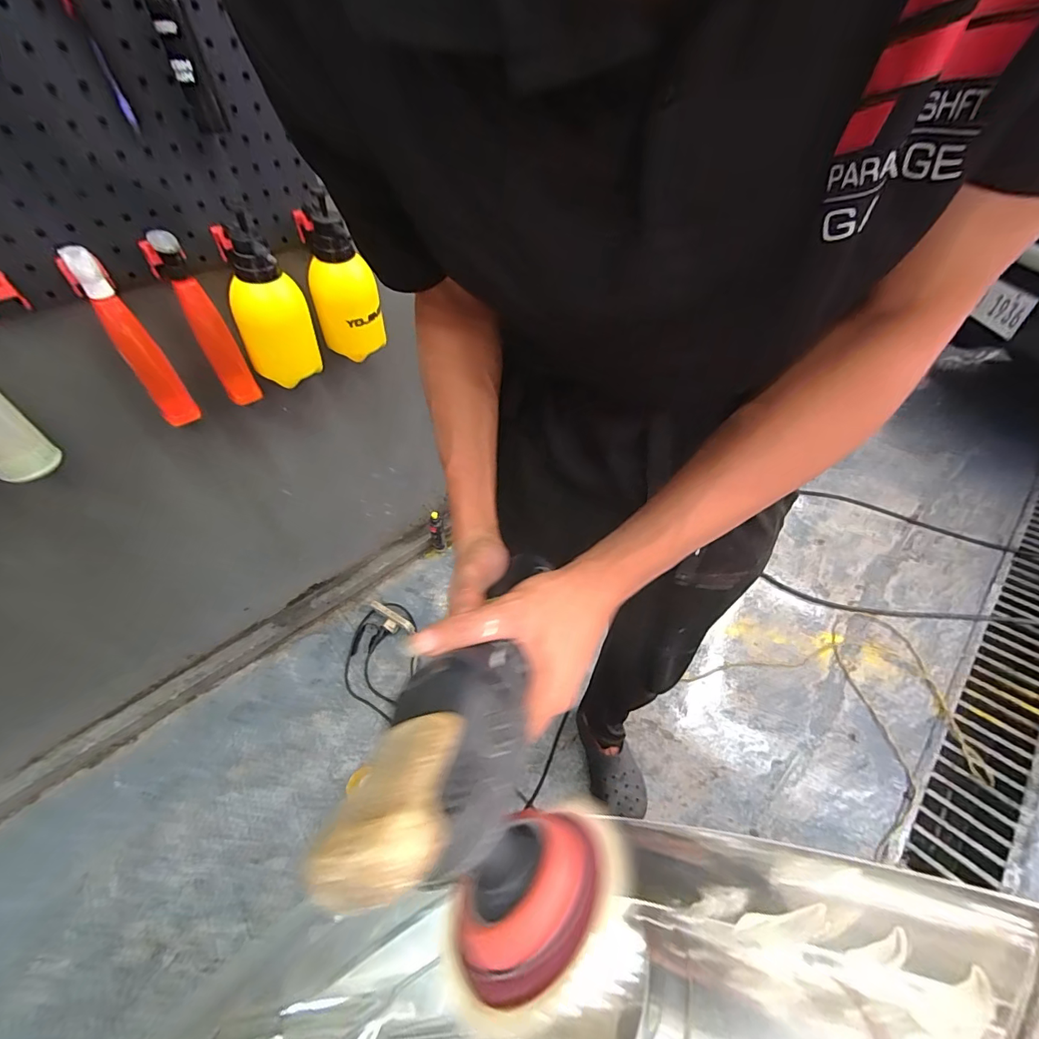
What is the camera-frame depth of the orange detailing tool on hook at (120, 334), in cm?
75.1
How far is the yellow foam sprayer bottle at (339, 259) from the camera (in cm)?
90.1
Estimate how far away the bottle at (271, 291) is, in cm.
83.8
